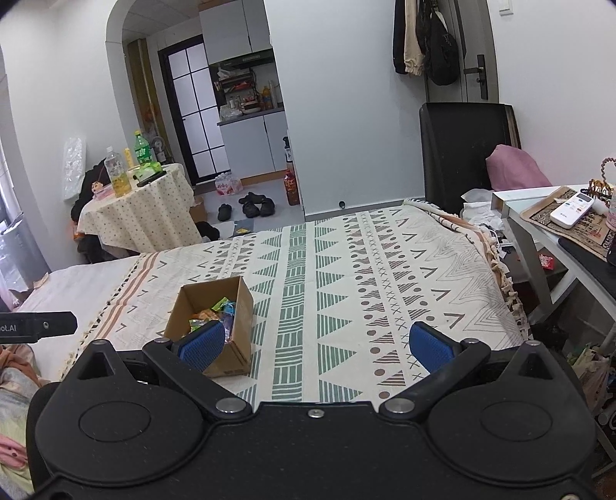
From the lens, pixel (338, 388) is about 0.43 m away.
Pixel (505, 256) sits 0.66 m from the camera.
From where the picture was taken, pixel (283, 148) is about 2.81 m away.
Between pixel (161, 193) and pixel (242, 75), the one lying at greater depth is pixel (242, 75).
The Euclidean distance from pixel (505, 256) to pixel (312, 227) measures 0.60 m.
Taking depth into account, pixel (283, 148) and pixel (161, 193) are 1.94 m apart.
